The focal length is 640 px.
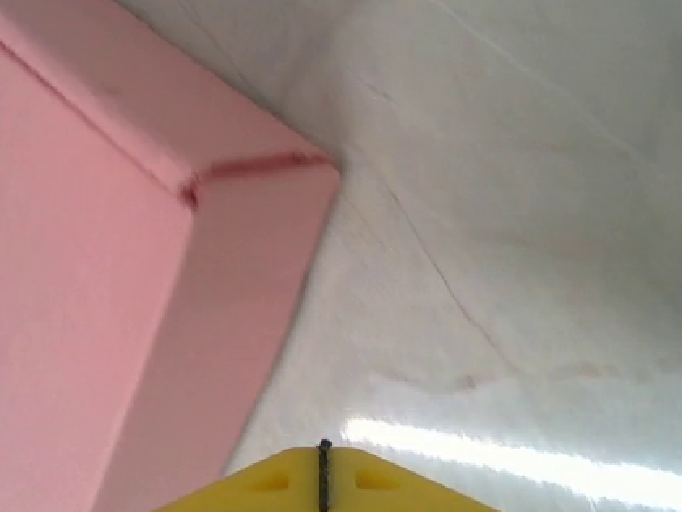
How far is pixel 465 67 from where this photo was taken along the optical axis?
4.61 inches

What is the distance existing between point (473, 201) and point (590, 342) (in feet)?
0.11

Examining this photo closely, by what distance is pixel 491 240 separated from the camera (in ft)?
0.40

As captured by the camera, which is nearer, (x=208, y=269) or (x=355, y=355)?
(x=208, y=269)

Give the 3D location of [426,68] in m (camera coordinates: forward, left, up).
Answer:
(0.121, -0.016, 0.035)

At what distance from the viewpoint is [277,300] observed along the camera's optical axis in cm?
14.0

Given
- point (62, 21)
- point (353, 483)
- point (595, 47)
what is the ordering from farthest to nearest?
point (62, 21) > point (595, 47) > point (353, 483)

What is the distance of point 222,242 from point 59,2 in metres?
0.07

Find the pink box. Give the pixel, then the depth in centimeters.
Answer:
(29, 258), 12.8 centimeters

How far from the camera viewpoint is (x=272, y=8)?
13.5cm

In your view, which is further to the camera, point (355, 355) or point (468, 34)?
point (355, 355)

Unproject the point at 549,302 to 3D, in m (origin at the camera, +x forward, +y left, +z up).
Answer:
(0.119, -0.038, -0.008)

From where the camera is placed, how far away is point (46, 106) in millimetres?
114

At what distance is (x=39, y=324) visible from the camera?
0.430 feet

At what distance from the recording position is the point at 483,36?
0.11 metres

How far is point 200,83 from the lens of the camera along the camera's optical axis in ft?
0.44

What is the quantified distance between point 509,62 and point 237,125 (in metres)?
0.05

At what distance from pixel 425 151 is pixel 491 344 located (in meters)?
0.04
